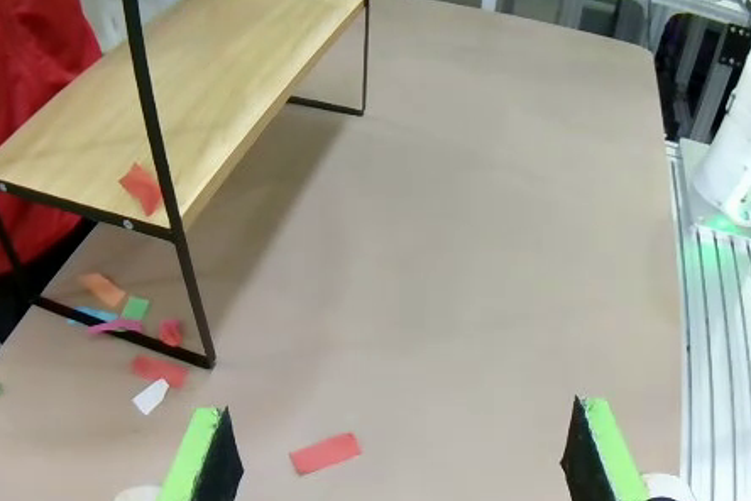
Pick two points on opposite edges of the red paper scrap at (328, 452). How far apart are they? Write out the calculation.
True size ≈ 5.2 cm
Edges: (293, 465), (357, 442)
Size in the image = √((357 − 293)² + (465 − 442)²) = 68 px
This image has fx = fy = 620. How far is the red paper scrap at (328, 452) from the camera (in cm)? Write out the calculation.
Distance from the camera = focal length × true size ÷ size in the image = 620 × 5.2 ÷ 68 = 47.4 cm
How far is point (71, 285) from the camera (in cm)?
54.7
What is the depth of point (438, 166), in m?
0.698
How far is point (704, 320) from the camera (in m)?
0.731
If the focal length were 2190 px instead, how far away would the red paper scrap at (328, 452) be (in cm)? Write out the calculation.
Distance from the camera = focal length × true size ÷ size in the image = 2190 × 5.2 ÷ 68 = 167.5 cm
